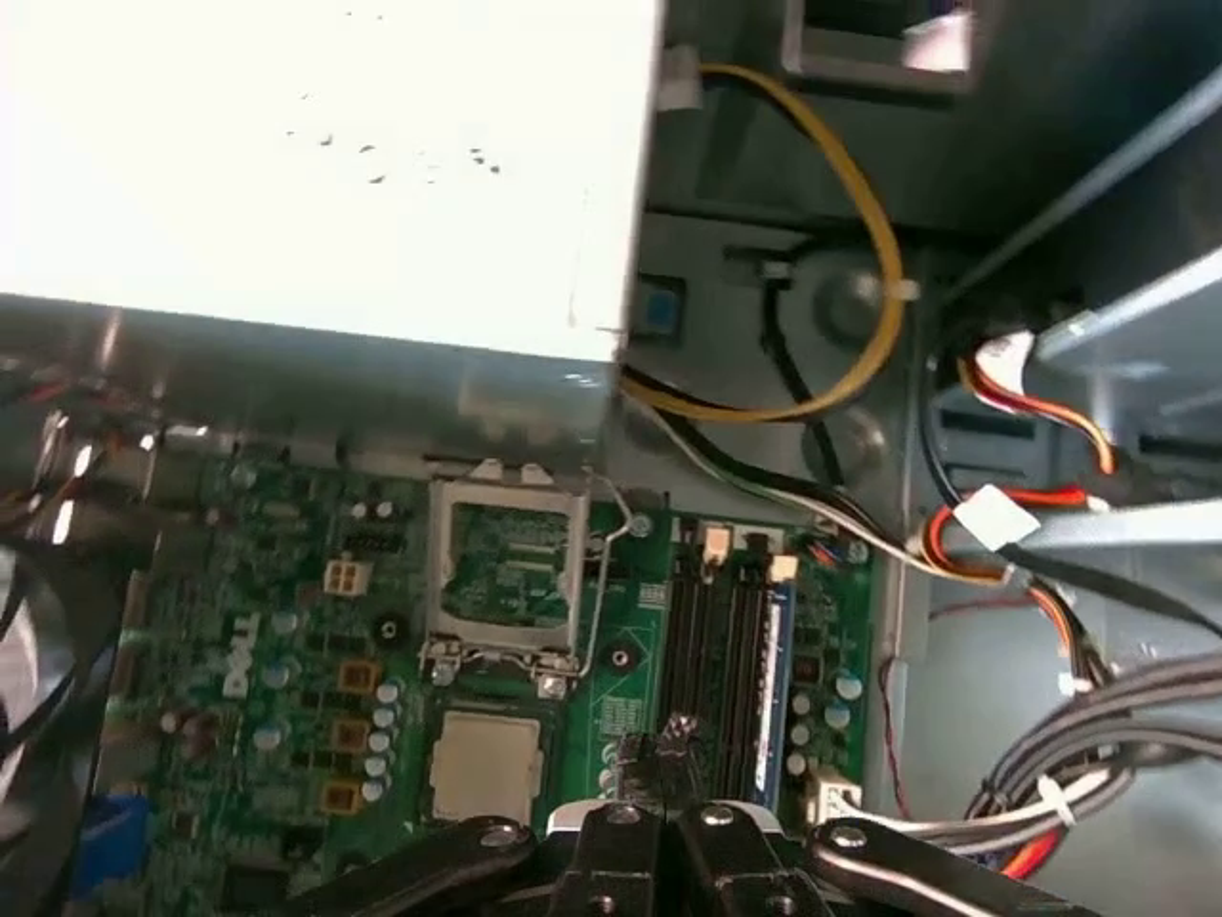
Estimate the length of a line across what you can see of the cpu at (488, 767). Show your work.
Physical size ≈ 3.4 cm
Opposite edges: (432, 763), (541, 771)
Size in the image = √((541 - 432)² + (771 - 763)²) = 109 px
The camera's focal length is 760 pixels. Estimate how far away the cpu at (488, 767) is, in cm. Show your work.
Depth = focal length · physical size / size in the image = 760 · 3.4 / 109 = 23.7 cm
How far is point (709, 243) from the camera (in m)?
0.275
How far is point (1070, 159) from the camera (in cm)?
19.9
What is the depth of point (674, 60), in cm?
18.5
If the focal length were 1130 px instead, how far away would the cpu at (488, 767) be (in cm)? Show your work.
Depth = focal length · physical size / size in the image = 1130 · 3.4 / 109 = 35.2 cm
